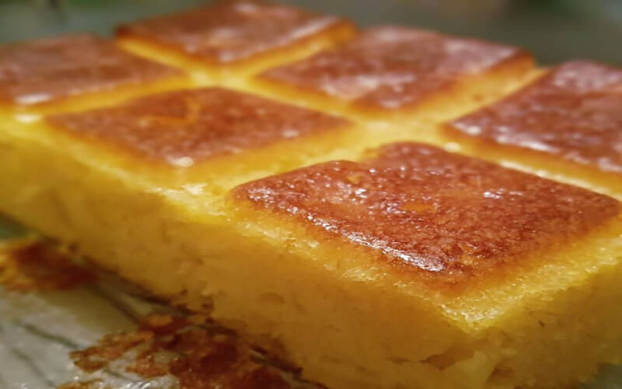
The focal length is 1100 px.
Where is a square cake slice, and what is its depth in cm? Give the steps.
Position in the image: (206, 134)
Opposite edges: (47, 124), (353, 136)
Apparent size = sqrt((353 - 47)^2 + (136 - 124)^2) = 306 px
True size ≈ 6.0 cm
Distance = focal length * true size / apparent size = 1100 * 6.0 / 306 = 21.6 cm
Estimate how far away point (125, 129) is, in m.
0.216
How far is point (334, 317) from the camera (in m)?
0.180
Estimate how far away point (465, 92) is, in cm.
24.2
